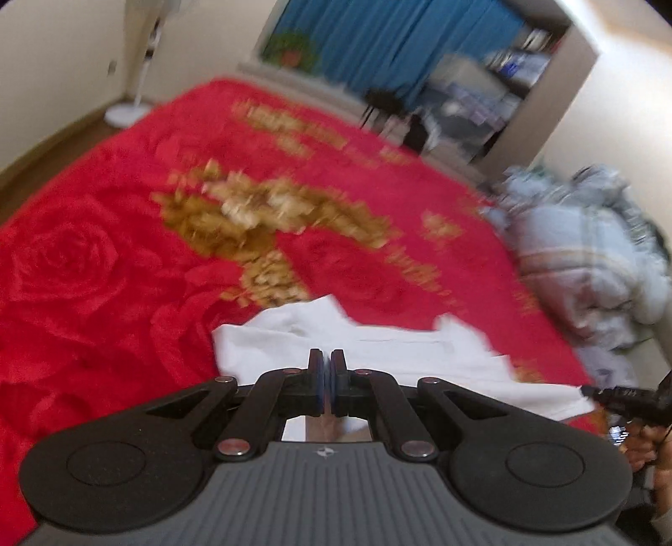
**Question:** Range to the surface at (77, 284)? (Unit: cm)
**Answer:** approximately 26.6 centimetres

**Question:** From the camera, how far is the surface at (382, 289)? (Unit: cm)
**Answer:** approximately 54.1 centimetres

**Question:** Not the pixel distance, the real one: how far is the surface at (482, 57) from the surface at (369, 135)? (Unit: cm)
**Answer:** approximately 179.2 centimetres

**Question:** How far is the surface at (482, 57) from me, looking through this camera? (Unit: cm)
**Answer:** approximately 200.8 centimetres

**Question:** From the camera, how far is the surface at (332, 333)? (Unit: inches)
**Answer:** approximately 15.0 inches

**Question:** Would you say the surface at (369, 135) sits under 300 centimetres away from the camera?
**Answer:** yes

